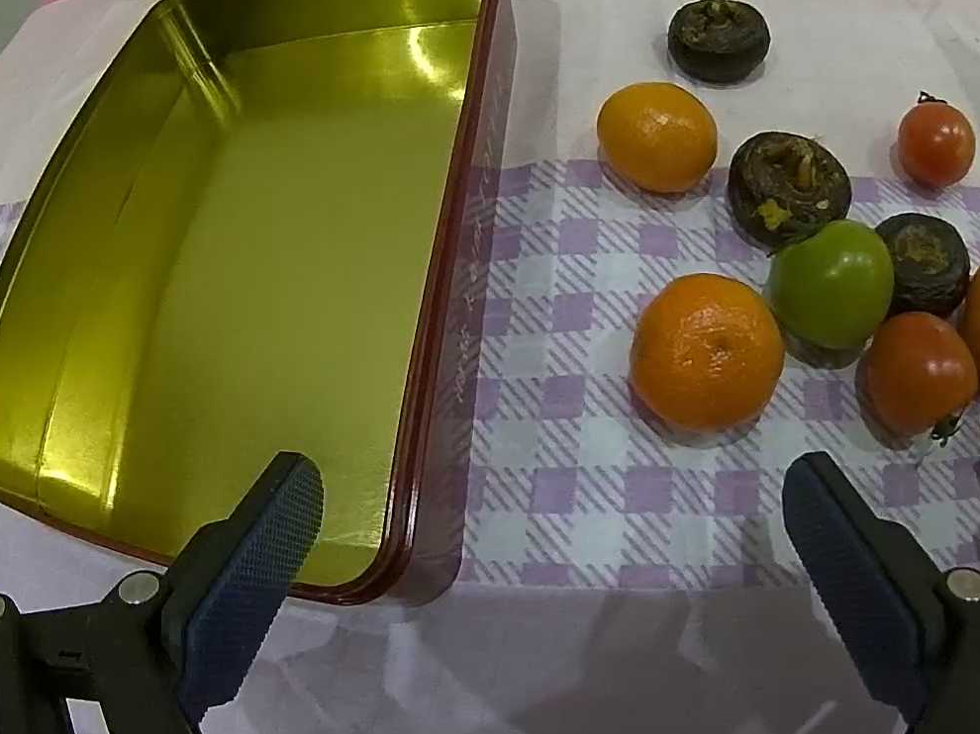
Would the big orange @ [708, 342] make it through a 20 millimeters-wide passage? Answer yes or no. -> no
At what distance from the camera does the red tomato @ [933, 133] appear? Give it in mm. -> 182
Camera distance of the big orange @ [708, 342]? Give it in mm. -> 143
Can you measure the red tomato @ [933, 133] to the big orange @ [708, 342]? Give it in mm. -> 126
